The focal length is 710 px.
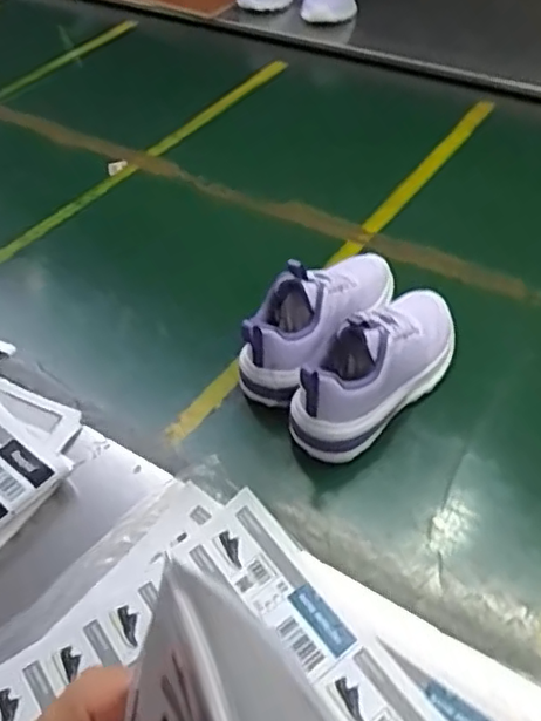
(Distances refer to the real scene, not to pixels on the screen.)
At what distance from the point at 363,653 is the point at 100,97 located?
1.09 meters

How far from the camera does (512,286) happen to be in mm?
745

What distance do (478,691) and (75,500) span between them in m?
0.34

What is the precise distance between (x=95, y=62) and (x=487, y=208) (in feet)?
2.46

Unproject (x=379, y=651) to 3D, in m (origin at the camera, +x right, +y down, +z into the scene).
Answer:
(0.073, 0.189, 0.472)

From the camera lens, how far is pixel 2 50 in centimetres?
144.9

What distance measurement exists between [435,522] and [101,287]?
460 mm

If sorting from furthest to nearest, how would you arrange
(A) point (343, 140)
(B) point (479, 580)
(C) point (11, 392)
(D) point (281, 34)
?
(D) point (281, 34) → (A) point (343, 140) → (C) point (11, 392) → (B) point (479, 580)

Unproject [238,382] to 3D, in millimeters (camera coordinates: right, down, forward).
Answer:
(-30, 20, 686)

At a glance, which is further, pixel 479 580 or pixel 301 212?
pixel 301 212

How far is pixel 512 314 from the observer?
2.310ft

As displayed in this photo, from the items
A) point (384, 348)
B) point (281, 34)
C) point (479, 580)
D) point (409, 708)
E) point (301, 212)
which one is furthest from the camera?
point (281, 34)

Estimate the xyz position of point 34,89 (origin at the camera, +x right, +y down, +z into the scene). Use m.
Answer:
(-0.410, -0.473, 1.233)

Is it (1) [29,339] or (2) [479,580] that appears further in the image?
(1) [29,339]

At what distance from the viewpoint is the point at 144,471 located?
0.60 m

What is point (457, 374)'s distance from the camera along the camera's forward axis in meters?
0.66

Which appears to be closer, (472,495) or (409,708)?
(409,708)

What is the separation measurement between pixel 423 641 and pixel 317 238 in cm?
51.2

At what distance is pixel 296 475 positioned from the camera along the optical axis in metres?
0.61

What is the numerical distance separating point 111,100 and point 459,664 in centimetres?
111.9

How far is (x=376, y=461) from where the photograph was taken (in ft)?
2.02

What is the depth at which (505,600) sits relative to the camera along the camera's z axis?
51.9 centimetres

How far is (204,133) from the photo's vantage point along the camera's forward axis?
1063mm
